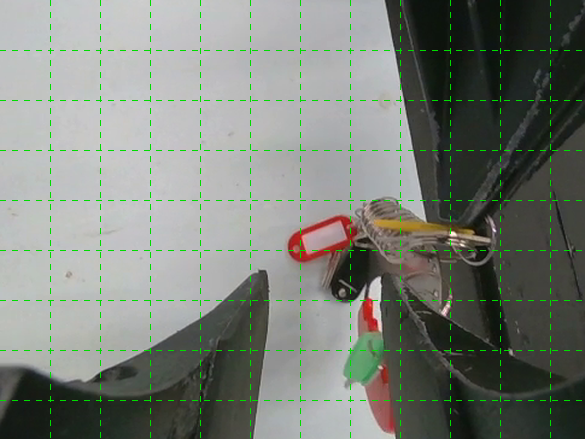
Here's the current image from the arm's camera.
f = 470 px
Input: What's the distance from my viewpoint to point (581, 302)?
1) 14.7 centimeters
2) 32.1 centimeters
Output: 2)
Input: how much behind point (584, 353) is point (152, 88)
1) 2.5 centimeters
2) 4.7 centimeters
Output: 2)
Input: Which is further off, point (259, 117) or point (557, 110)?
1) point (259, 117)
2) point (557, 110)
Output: 1)
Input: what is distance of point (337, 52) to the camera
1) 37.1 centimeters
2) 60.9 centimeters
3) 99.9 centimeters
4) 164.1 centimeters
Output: 1)
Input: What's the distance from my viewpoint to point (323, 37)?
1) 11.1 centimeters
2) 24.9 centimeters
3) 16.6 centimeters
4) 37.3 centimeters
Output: 4)
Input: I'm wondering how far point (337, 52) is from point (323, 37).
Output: 1.6 centimeters.
